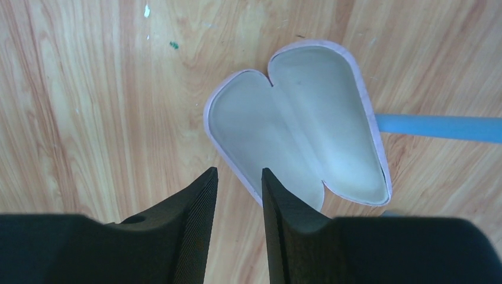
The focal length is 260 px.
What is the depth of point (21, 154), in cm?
20.1
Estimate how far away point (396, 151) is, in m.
0.247
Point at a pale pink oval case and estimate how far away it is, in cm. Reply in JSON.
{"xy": [290, 123], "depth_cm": 20.8}
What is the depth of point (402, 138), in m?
0.241
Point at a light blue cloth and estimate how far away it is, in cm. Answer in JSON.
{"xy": [480, 129], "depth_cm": 13.0}
